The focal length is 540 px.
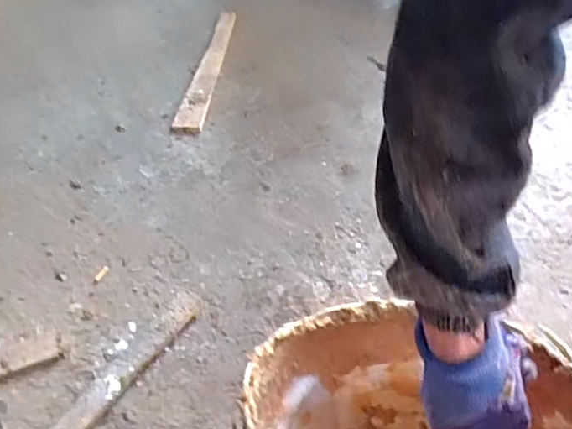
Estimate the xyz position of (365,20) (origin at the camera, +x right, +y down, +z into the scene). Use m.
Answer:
(0.217, -0.532, 1.487)

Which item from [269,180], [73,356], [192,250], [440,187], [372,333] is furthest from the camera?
[269,180]

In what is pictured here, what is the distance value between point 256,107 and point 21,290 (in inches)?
25.07

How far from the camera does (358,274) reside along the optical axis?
38.49 inches

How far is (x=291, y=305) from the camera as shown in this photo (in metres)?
0.937

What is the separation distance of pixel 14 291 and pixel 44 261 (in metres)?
0.076

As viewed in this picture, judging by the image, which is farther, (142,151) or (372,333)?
(142,151)

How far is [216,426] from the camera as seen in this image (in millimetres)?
807

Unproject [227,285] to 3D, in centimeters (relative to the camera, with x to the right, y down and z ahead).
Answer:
(-10.5, 12.5, 96.2)

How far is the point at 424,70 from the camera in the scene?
31.6 centimetres

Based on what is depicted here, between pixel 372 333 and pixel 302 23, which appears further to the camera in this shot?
pixel 302 23

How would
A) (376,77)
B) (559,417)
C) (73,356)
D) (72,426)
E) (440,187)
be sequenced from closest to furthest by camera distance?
(440,187), (559,417), (72,426), (73,356), (376,77)

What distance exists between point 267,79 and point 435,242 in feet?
3.426

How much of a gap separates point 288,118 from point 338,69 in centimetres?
22.1

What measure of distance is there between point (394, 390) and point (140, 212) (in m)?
0.646

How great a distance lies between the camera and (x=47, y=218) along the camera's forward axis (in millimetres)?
1059

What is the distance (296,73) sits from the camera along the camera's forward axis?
1351mm

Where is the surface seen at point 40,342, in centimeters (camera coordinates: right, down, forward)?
(-40.3, 20.9, 87.3)

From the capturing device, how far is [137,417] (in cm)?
80.9

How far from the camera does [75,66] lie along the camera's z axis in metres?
1.408

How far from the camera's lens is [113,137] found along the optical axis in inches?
47.82

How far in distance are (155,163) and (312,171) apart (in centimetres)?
34.1

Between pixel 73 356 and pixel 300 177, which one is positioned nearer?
pixel 73 356
